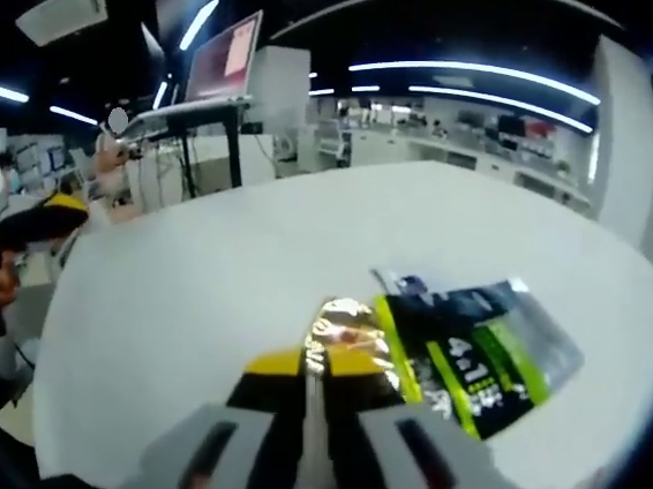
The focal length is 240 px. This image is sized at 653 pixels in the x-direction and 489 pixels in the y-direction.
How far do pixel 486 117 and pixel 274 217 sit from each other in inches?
198.57

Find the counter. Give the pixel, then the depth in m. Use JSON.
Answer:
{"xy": [211, 271], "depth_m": 0.210}

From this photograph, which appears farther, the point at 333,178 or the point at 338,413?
the point at 333,178

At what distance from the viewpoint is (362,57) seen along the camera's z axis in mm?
3774

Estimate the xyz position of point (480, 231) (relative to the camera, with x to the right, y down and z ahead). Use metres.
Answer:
(0.231, -0.020, 0.309)

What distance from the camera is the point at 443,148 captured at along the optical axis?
7.541 ft

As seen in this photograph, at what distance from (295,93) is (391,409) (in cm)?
498.3

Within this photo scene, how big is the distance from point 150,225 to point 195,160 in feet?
5.090

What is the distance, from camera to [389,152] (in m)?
2.527

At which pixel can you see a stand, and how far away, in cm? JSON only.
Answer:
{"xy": [234, 156], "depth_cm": 67.6}

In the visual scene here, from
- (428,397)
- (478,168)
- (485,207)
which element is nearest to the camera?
(428,397)

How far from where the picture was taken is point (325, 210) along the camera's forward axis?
0.351m

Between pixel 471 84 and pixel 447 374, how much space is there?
204.60 inches

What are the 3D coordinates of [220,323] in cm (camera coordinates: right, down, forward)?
(-7.6, 5.7, 15.6)

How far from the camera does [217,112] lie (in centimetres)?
50.6

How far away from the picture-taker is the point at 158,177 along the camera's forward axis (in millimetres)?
1300

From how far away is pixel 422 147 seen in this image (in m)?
2.469

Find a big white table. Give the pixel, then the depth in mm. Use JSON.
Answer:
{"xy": [292, 260], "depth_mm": 233}

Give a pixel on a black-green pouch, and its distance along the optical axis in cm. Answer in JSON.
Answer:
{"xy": [471, 358], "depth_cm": 11.9}

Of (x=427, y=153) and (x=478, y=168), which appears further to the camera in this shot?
(x=427, y=153)

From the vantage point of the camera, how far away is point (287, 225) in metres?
0.302

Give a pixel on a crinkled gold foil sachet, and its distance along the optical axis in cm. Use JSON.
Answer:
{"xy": [344, 329], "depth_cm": 15.7}
